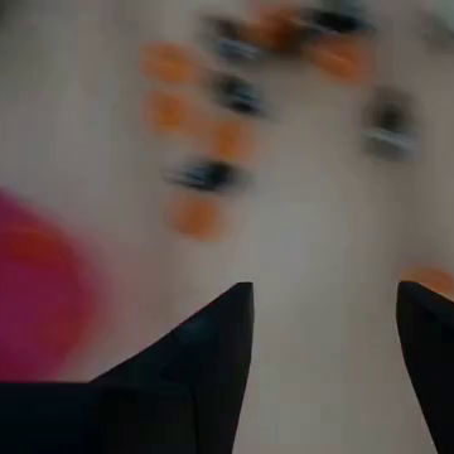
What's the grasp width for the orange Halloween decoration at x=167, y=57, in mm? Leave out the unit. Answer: 30
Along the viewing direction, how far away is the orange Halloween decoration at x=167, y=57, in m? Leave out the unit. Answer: 0.242
